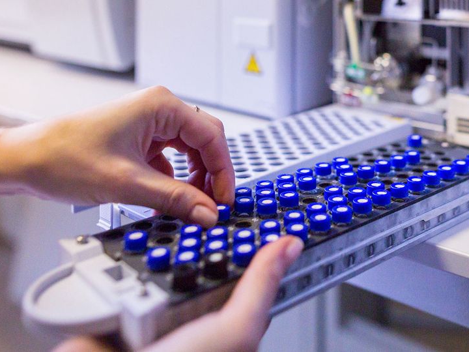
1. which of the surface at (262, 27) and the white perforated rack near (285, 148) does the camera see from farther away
the surface at (262, 27)
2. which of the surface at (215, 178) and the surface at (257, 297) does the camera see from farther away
the surface at (215, 178)
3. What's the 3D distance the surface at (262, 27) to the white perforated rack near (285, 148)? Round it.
19 cm
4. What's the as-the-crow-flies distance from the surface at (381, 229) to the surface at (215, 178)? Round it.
12 cm
